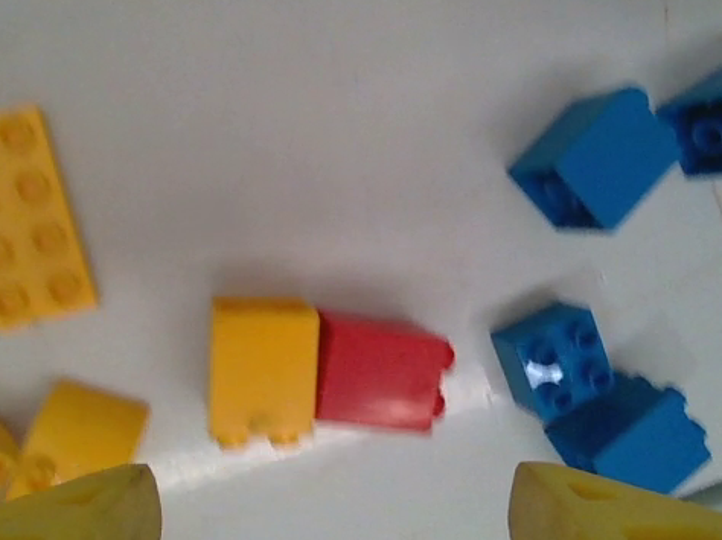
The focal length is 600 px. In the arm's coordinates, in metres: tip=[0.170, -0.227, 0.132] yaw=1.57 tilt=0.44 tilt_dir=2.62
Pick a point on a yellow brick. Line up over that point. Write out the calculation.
Yellow brick: at (262, 368)
Spot straight below the gripper: (266, 372)
Offset right in the image ~ -0.001 m
Offset up in the image ~ 0.001 m
Image right, in the arm's axes = (cos(yaw), sin(yaw)) = (cos(1.57), sin(1.57)) = (0.001, 1.000)
Image up, in the arm's axes = (-sin(yaw), cos(yaw)) = (-1.000, 0.001)
Move = offset right * image right + offset up * image up = -0.001 * (0.001, 1.000) + 0.001 * (-1.000, 0.001) = (-0.001, -0.001) m
Target = tip + move = (0.170, -0.227) + (-0.001, -0.001) = (0.169, -0.228) m
Distance to move = sqrt((-0.001)**2 + (-0.001)**2) = 0.001 m
Lined up before moving (within 0.02 m)? 0.001 < 0.02, so yes
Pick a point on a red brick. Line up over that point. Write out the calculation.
Red brick: at (381, 371)
Spot straight below the gripper: (266, 372)
Offset right in the image ~ 0.036 m
Offset up in the image ~ -0.002 m
Image right, in the arm's axes = (cos(yaw), sin(yaw)) = (cos(1.57), sin(1.57)) = (0.001, 1.000)
Image up, in the arm's axes = (-sin(yaw), cos(yaw)) = (-1.000, 0.001)
Move = offset right * image right + offset up * image up = 0.036 * (0.001, 1.000) + (-0.002) * (-1.000, 0.001) = (0.002, 0.036) m
Target = tip + move = (0.170, -0.227) + (0.002, 0.036) = (0.172, -0.191) m
Distance to move = sqrt(0.002**2 + 0.036**2) = 0.036 m
Lined up before moving (within 0.02 m)? 0.036 >= 0.02, so no
